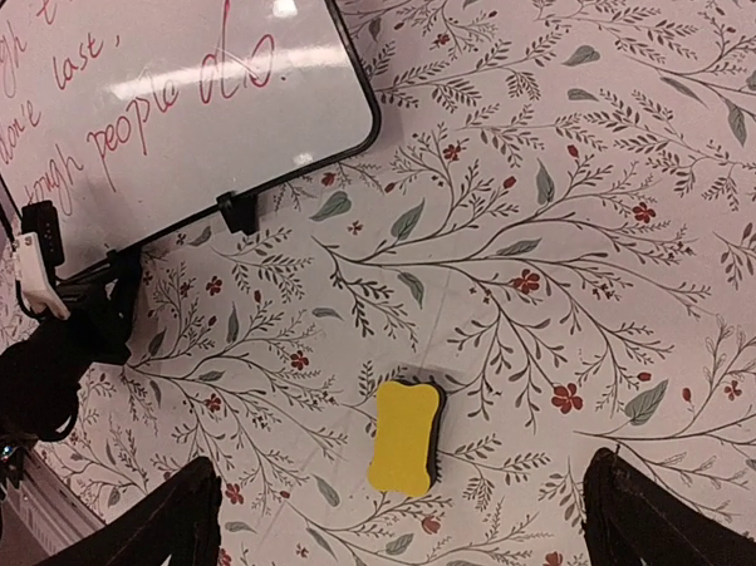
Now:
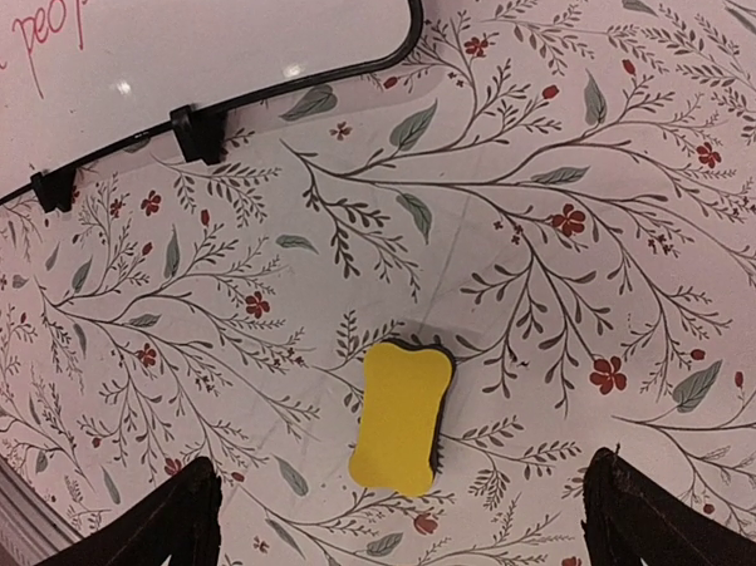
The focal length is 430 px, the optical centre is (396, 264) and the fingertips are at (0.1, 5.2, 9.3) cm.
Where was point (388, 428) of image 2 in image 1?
[395, 444]
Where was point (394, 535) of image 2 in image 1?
[407, 535]
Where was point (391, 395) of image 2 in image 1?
[396, 419]
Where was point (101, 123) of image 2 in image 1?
[162, 210]
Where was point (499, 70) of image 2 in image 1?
[469, 170]
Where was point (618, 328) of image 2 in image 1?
[571, 360]
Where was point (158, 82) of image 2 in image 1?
[205, 177]
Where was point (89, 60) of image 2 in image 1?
[151, 163]
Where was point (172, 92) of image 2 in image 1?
[216, 184]
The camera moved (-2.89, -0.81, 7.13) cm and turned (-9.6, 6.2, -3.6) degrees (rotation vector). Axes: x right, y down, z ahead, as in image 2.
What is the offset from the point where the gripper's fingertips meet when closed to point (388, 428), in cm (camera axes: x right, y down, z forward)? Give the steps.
Same point in image 1: (395, 444)
Lens distortion: too large to triangulate
Estimated depth ~ 17.8 cm
Right of the camera ~ -0.3 cm
Down from the camera ~ 7.2 cm
Offset = (right, down, depth) - fingertips = (-0.3, 7.2, 17.8) - (0.1, 5.2, 9.3) = (-0.4, 2.0, 8.5) cm
Would closing now pinch that exact spot? no
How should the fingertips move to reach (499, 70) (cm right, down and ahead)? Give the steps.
Same point in image 1: (469, 170)
Lens distortion: too large to triangulate
Estimated depth ~ 20.5 cm
Right of the camera ~ 5.4 cm
Down from the camera ~ -10.1 cm
Offset = (right, down, depth) - fingertips = (5.4, -10.1, 20.5) - (0.1, 5.2, 9.3) = (5.3, -15.3, 11.2) cm
Would closing now pinch that exact spot? no
